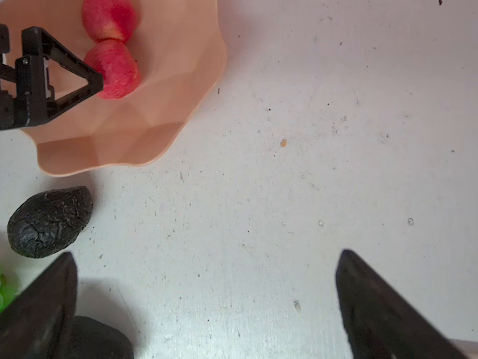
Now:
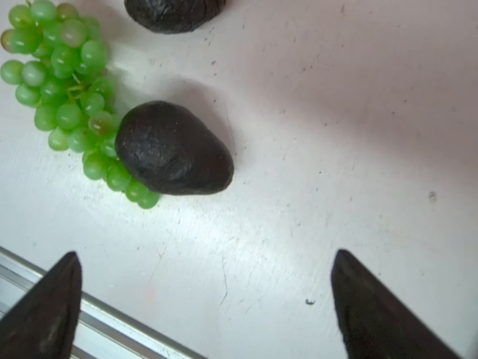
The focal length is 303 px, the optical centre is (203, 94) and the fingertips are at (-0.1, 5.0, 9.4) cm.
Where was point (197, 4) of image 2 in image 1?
[62, 230]
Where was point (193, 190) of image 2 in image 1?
out of view
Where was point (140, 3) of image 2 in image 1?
[18, 248]
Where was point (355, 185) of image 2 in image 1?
[238, 320]
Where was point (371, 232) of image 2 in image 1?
[264, 358]
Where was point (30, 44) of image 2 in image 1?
out of view
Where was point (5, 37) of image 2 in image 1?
out of view
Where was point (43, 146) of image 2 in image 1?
out of view
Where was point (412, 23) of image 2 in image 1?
[231, 169]
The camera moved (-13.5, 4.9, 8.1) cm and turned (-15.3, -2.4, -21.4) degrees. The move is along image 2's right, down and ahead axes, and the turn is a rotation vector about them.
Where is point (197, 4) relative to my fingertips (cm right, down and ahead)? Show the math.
Same point in image 1: (62, 230)
Lens distortion: small
Corrected for the turn = (62, 230) rotated by (15.3, 2.4, 21.4) degrees = (62, 89)
Shift in x = 62 - 197 = -135 px
Pixels from centre = 62 - 203 = -141 px
Depth = (focal length * move right - pixels from centre * move ahead) / shift = (303 * (-13.5) - (-141) * 8.1) / (-135) = (-4090.5 - (-1142.1)) / (-135) = -2948.4 / (-135) = 21.8 cm
Right of the camera ≈ -0.4 cm
Down from the camera ≈ -6.1 cm
From the fingertips = (right, down, depth) - fingertips = (-0.4, -6.1, 21.8) - (-0.1, 5.0, 9.4) = (-0.3, -11.1, 12.4) cm
Between the fingers? no
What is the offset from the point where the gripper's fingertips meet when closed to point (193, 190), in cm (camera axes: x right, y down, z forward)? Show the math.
Same point in image 1: out of view, so can't triangulate
Depth ≈ 21.8 cm
Right of the camera ≈ -0.7 cm
Down from the camera ≈ 6.5 cm
From the fingertips = (right, down, depth) - fingertips = (-0.7, 6.5, 21.8) - (-0.1, 5.0, 9.4) = (-0.6, 1.5, 12.4) cm
Between the fingers? no
